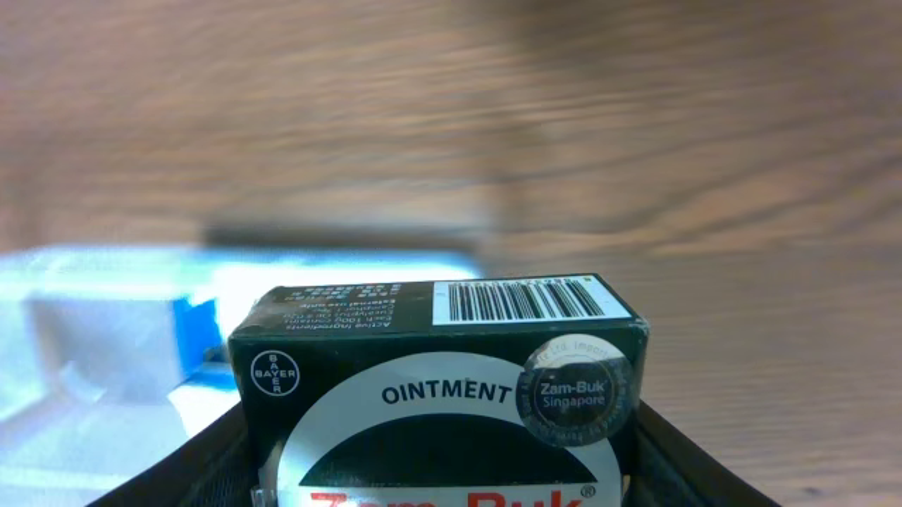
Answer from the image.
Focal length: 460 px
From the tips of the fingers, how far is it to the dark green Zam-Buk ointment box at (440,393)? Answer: 0.032 m
